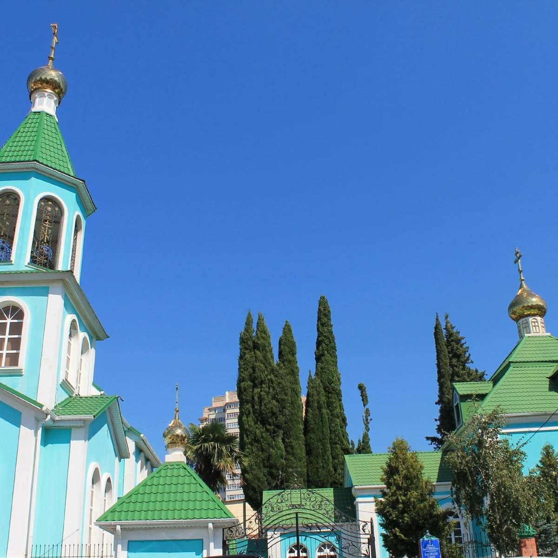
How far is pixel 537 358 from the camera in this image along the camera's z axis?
23266 millimetres

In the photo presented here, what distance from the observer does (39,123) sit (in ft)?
58.1

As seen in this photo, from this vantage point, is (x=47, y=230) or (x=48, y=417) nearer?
(x=48, y=417)

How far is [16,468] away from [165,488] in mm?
4234

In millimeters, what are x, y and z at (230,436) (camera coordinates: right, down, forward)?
(-2100, 6867, 26141)

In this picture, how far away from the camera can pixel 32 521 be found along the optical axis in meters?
12.8

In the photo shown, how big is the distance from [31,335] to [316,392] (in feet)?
70.2

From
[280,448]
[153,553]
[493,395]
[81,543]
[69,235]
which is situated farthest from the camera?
[280,448]

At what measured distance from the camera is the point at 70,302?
632 inches

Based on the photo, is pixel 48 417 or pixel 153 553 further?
pixel 48 417

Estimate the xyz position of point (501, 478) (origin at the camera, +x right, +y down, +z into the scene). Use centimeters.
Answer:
(532, 475, 1430)

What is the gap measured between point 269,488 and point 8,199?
19135mm

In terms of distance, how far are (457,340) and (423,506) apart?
24.3m

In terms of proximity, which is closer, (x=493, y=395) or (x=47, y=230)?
(x=47, y=230)

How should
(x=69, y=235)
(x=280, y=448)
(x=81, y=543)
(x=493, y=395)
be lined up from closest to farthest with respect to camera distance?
(x=81, y=543), (x=69, y=235), (x=493, y=395), (x=280, y=448)

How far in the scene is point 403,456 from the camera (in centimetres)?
1616

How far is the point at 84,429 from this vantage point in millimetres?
14039

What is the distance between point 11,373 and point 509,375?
1677 centimetres

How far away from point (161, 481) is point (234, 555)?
2028mm

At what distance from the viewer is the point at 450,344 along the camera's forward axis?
38.2m

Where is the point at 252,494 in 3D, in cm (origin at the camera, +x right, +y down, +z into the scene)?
(-129, 1041, 2888)

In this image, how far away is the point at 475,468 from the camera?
14859mm

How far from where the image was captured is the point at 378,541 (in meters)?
20.1
